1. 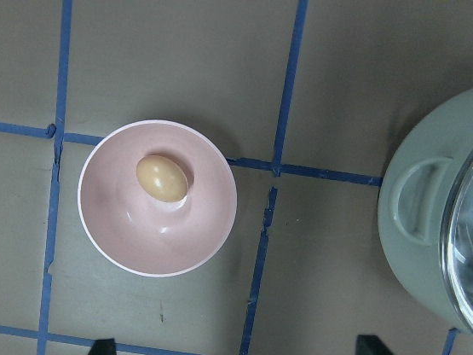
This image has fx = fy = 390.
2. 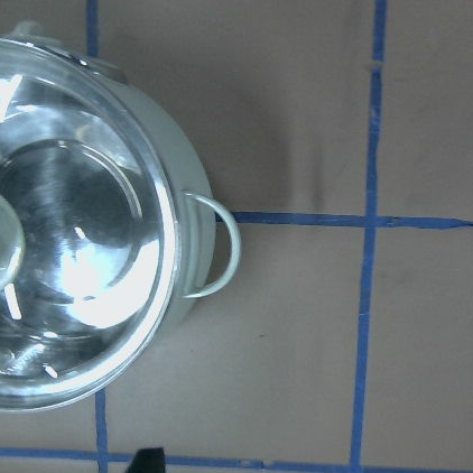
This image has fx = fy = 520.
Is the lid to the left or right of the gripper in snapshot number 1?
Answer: right
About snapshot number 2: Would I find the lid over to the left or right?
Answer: left
